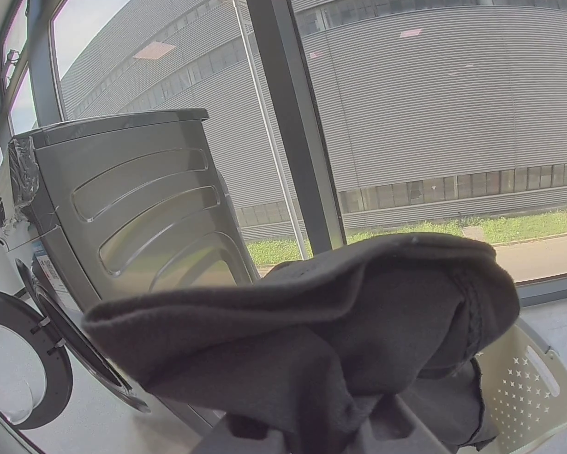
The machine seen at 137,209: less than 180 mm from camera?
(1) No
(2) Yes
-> 1
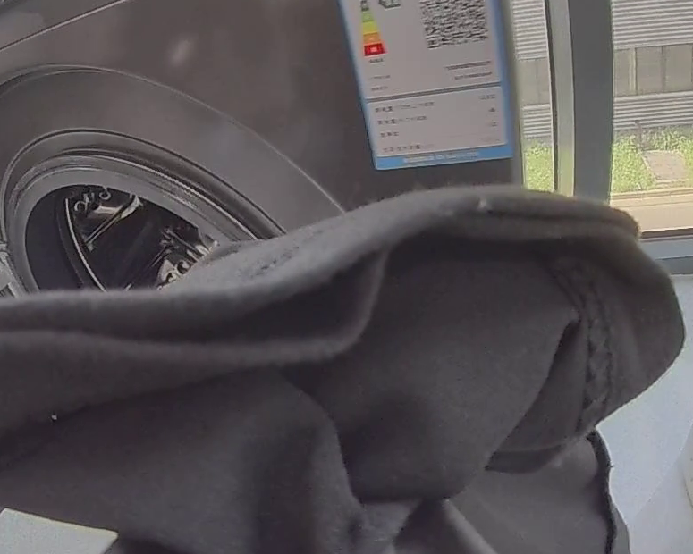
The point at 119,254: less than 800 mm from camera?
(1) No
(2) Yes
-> 2
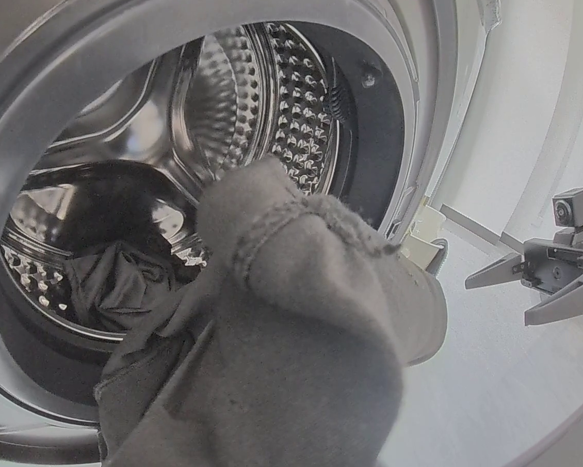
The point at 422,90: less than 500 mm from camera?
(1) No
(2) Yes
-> 2
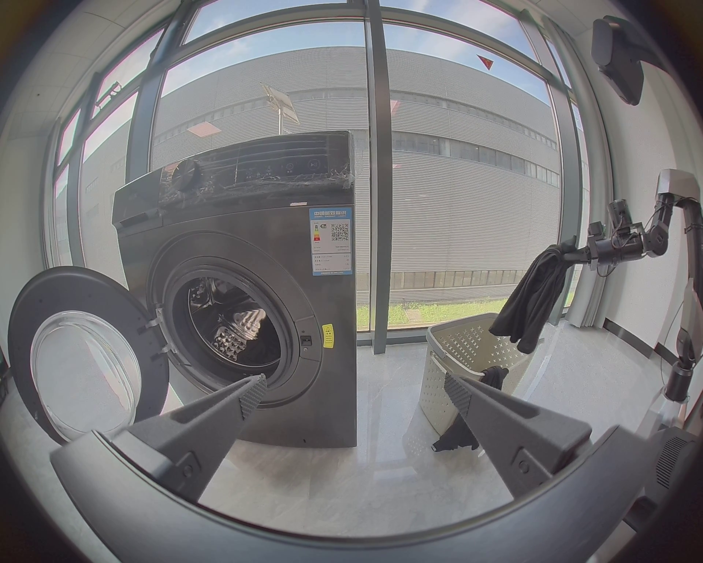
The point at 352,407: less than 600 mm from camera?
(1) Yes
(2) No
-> 1
